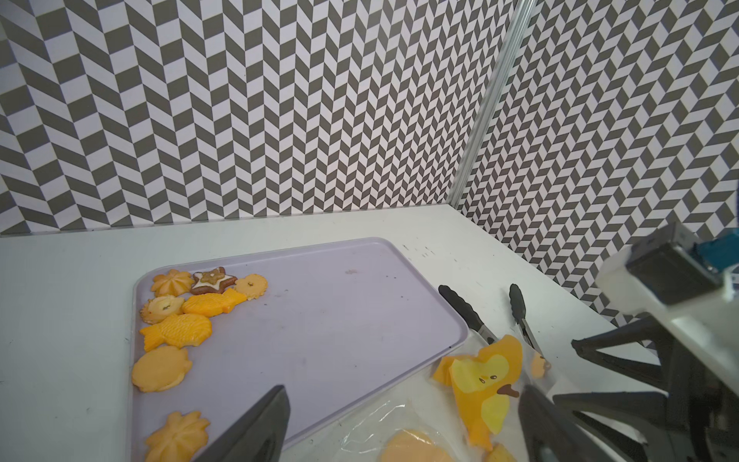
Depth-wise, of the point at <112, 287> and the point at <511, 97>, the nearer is the point at <112, 287>.
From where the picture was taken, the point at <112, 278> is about 0.326 m away.
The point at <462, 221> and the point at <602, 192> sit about 0.331 m from each other.
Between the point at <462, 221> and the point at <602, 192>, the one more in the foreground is the point at <602, 192>.
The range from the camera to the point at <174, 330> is 0.282 m.
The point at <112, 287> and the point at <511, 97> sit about 0.899 m from each other.
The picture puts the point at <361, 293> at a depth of 0.420 m.
